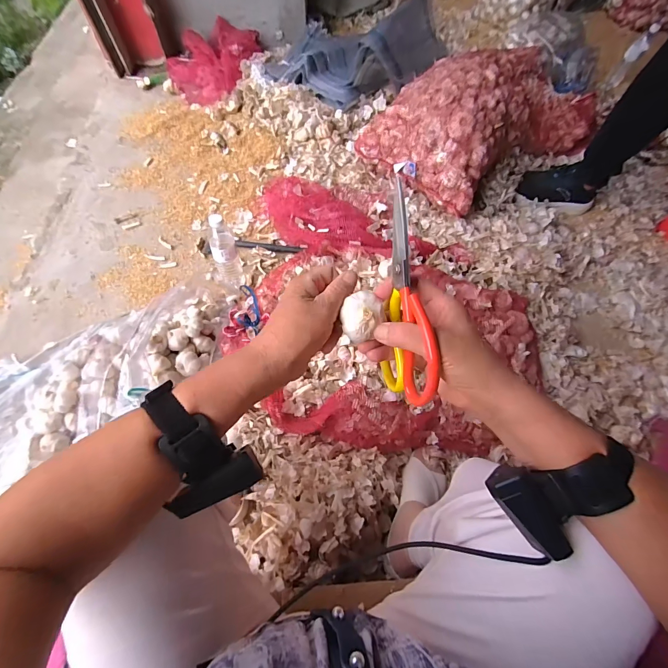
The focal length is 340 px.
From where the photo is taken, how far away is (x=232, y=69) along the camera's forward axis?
1.277m

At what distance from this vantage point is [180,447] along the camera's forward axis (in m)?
0.241

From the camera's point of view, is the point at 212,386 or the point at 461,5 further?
the point at 461,5

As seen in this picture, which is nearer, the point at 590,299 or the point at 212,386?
the point at 212,386

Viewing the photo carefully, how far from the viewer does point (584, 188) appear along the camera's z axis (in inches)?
40.85

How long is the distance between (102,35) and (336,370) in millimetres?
1548

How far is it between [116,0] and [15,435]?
1.508 m

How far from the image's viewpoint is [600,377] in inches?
33.97

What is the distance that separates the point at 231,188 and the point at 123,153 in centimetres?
43.6

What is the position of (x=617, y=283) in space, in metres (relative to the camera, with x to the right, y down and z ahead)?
(0.858, -0.153, 1.016)

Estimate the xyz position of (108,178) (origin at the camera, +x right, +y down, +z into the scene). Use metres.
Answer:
(-0.752, -0.519, 1.120)

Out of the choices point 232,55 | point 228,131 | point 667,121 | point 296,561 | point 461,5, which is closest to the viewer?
point 296,561

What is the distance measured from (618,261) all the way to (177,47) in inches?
75.34

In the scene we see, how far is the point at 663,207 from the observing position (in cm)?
109.4

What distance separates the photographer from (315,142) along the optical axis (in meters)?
1.154

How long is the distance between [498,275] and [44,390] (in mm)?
1131

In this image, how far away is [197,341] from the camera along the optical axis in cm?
81.0

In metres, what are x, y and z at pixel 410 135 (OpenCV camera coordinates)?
(0.212, -0.549, 0.928)

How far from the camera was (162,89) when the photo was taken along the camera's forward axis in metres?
1.310

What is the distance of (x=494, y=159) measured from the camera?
0.967 metres

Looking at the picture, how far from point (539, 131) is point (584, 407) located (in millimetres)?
860

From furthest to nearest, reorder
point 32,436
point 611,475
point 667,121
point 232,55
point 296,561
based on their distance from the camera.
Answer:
point 232,55 → point 667,121 → point 32,436 → point 296,561 → point 611,475
